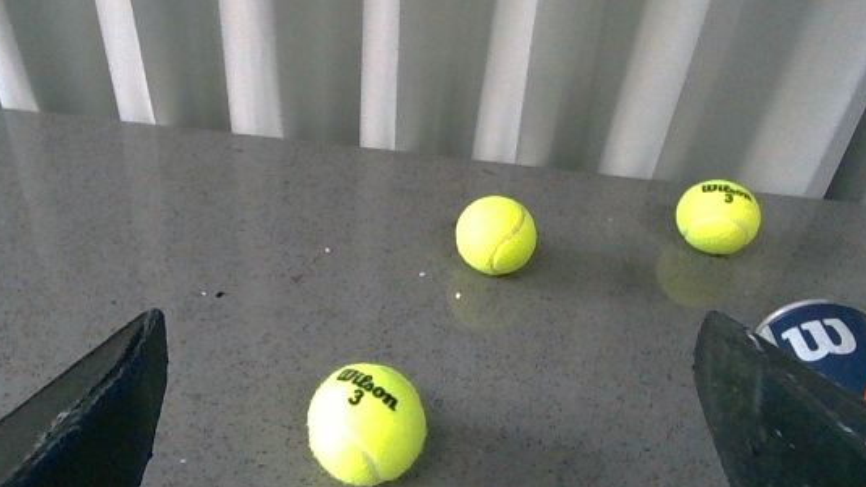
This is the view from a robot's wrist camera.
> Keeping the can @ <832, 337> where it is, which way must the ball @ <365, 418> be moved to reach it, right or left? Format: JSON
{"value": "right"}
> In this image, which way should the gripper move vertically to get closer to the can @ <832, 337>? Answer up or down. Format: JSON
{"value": "down"}
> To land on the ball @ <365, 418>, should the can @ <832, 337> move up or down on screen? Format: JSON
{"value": "down"}
